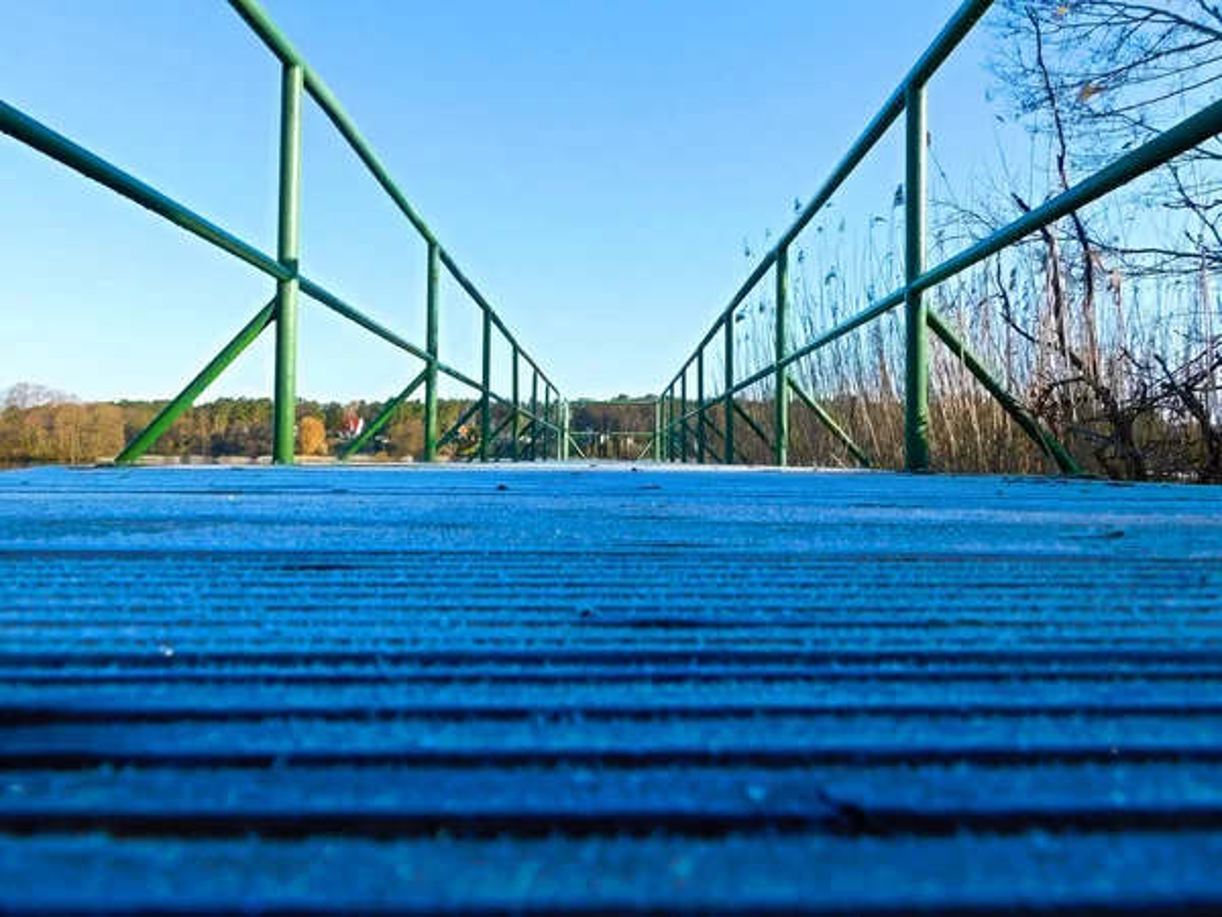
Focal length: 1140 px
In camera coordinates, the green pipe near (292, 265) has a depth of 3.0 m.
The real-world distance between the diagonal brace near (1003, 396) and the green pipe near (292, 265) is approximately 1.9 m.
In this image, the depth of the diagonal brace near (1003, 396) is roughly 3.1 m.
